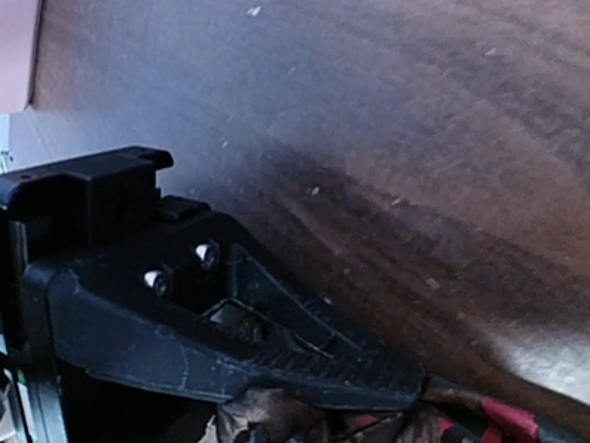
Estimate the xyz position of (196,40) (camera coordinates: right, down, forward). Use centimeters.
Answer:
(-3.6, -6.6, 17.4)

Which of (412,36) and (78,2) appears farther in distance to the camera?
(78,2)

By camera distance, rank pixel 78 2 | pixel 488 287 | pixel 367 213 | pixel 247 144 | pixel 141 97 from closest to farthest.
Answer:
pixel 488 287
pixel 367 213
pixel 247 144
pixel 141 97
pixel 78 2

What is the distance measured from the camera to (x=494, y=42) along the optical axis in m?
0.089

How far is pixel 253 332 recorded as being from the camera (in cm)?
13.6

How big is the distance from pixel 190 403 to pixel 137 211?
5.7 centimetres

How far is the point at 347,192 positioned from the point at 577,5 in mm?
71

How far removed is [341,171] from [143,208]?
0.178 ft

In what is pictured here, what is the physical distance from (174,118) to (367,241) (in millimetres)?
107

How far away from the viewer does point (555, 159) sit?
0.083m

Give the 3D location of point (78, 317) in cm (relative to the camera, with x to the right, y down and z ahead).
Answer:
(-4.5, 2.1, 9.7)

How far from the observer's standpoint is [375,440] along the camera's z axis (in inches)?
4.04

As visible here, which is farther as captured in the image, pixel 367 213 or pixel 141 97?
pixel 141 97

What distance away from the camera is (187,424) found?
0.443 ft

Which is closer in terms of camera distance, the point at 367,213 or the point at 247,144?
the point at 367,213

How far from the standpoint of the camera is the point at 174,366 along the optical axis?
0.320 ft

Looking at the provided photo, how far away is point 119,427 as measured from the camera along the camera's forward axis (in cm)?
12.4

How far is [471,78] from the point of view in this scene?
0.094 m

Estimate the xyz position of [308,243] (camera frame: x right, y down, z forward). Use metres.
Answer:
(0.004, 0.006, 0.139)

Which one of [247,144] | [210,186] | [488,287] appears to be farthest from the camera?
[210,186]

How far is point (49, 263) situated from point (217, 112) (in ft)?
0.280

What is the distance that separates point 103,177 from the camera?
118 mm

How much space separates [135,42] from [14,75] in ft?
0.832
